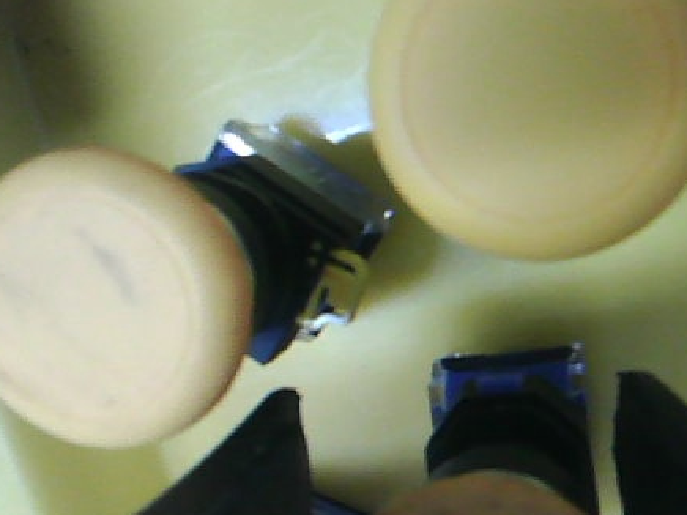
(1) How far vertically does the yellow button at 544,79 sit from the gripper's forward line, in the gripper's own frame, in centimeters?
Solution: up 5.7cm
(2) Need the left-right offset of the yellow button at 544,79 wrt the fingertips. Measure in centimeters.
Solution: right 0.7cm
